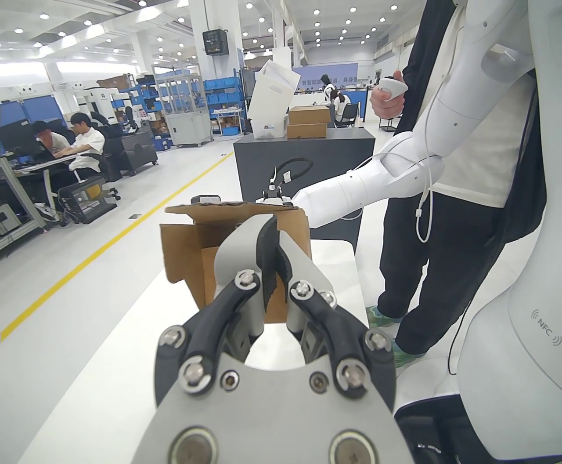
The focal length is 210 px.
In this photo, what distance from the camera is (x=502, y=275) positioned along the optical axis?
1.28 meters

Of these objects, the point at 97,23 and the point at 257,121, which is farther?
the point at 97,23

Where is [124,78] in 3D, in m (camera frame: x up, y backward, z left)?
(3.767, -4.764, 3.618)

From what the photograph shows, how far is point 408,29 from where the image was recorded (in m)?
5.26

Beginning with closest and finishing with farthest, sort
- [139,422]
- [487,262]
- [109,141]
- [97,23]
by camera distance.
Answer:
[139,422]
[487,262]
[109,141]
[97,23]

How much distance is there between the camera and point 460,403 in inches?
22.95

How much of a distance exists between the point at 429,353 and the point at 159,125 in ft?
21.50

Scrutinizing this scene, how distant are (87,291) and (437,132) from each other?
83.75 inches

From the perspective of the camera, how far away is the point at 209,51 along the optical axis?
16.947 feet

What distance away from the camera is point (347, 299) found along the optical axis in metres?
0.51

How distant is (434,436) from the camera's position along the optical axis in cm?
57.5

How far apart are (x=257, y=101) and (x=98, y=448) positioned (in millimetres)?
1334

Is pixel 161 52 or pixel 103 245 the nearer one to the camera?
pixel 103 245

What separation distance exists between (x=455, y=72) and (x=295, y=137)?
2.911 feet

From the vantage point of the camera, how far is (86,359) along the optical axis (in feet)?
3.54

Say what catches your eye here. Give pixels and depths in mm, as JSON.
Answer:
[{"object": "person", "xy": [460, 175], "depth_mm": 484}, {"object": "carton", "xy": [189, 255], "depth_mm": 146}]

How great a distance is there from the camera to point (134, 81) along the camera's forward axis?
4797 mm

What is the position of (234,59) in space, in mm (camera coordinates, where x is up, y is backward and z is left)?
(4560, -5282, 1048)
